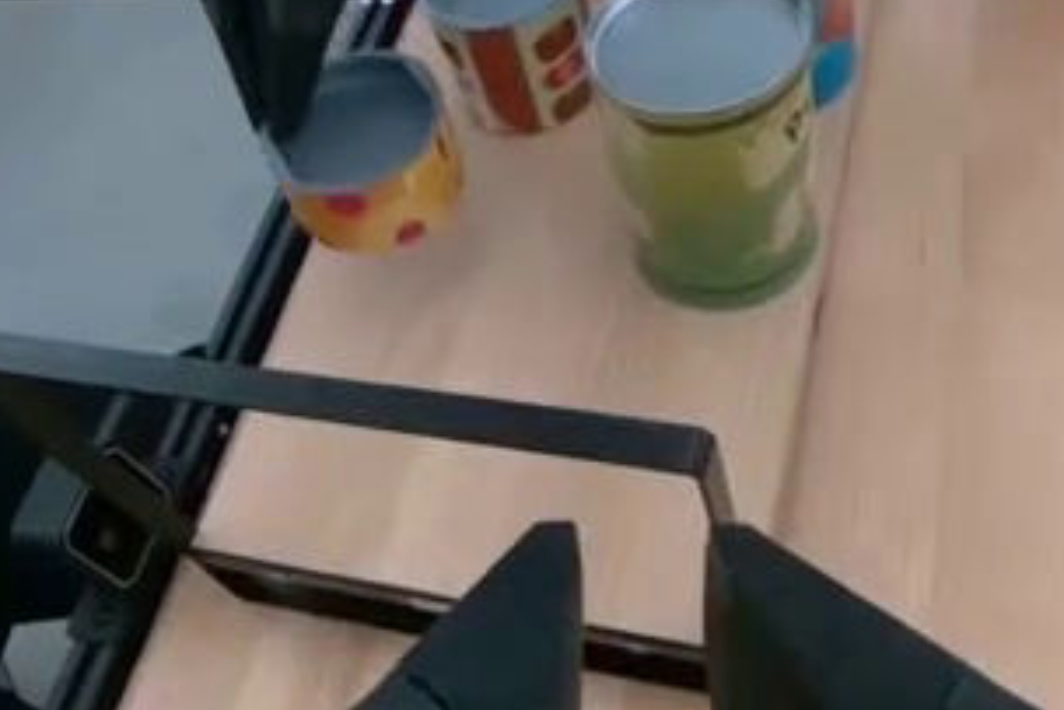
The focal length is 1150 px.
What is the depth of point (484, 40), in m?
0.428
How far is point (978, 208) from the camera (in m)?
0.451
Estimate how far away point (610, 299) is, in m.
0.413
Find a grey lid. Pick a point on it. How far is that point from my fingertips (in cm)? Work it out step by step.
Where the fingertips would meet: pixel (651, 586), depth ≈ 10.9 cm
Grey lid: pixel (701, 29), depth ≈ 33.7 cm
Forward = object depth − fingertip depth = 33.7 − 10.9 = 22.8 cm
Right of the fingertips ≈ 3.7 cm
Down from the fingertips ≈ -12.5 cm
Distance = √(forward² + right² + down²) = √(22.8² + 3.7² + (-12.5)²) = 26.3 cm
